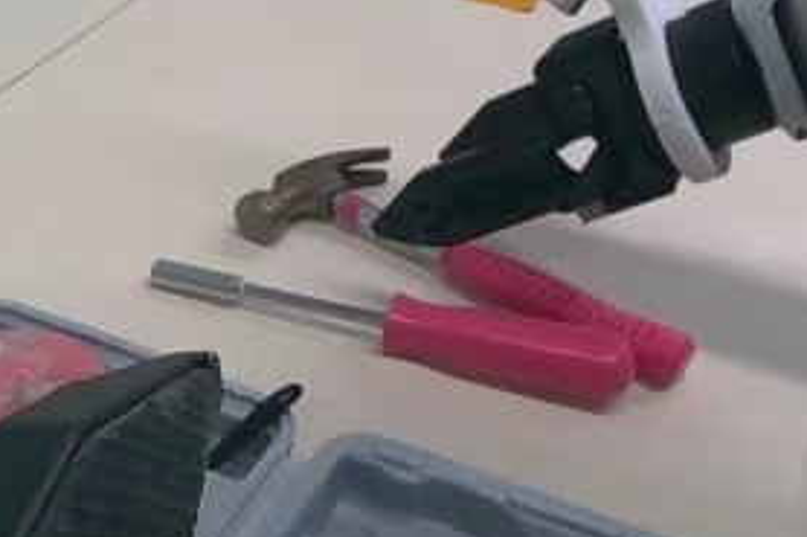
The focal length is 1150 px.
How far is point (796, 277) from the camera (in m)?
0.474
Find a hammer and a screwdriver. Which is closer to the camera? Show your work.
Hammer: pixel (314, 190), depth ≈ 45.2 cm
Screwdriver: pixel (529, 355), depth ≈ 38.4 cm
Comparison: 38.4 < 45.2
Closer to the camera: screwdriver
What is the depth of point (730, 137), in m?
0.385
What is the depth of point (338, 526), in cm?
31.7
